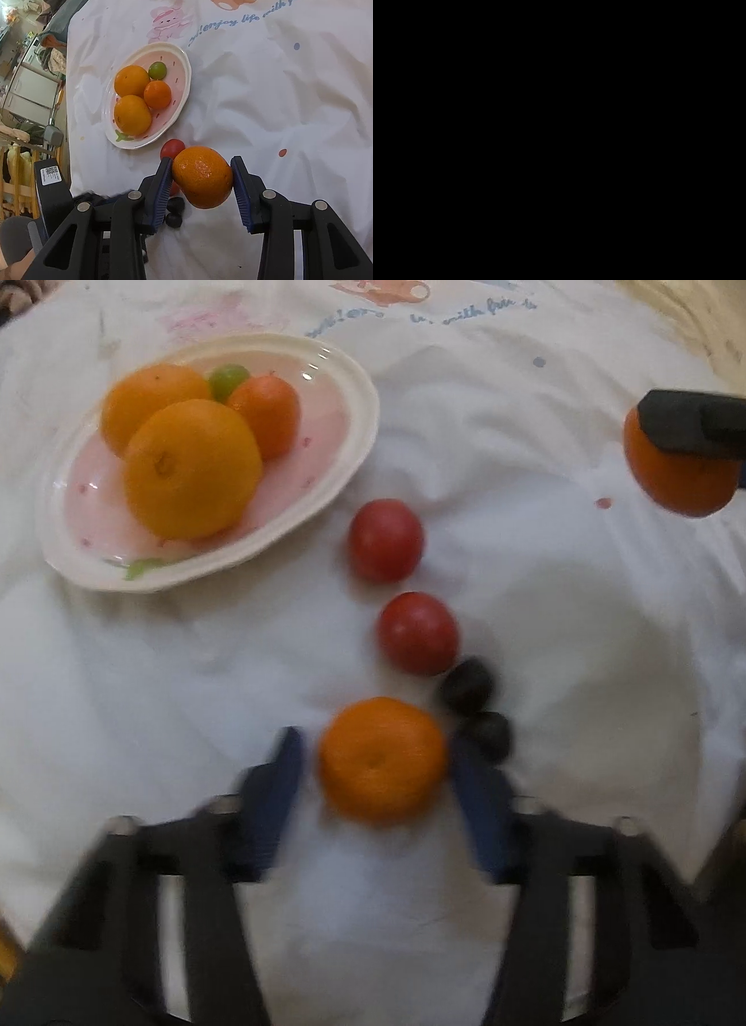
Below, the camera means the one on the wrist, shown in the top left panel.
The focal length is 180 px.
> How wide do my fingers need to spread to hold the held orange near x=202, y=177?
3.3 centimetres
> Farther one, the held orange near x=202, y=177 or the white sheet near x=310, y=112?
The white sheet
